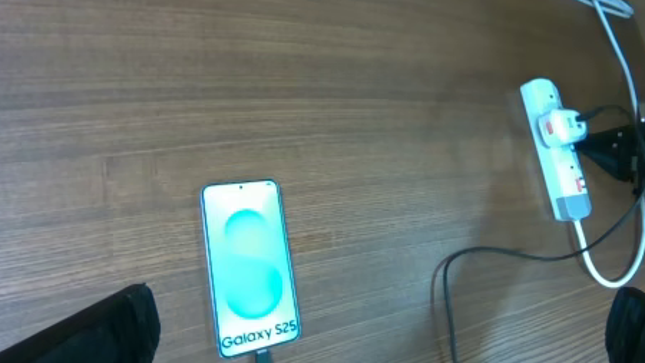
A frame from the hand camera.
Find the left/right offset of the phone at column 250, row 267 relative to the tips of the gripper. A rough figure will do.
Answer: left: 12 cm
What is the forward (approach-axis) distance from the jaw tips to the phone at column 250, row 267? A rough figure will do.
Answer: approx. 25 cm
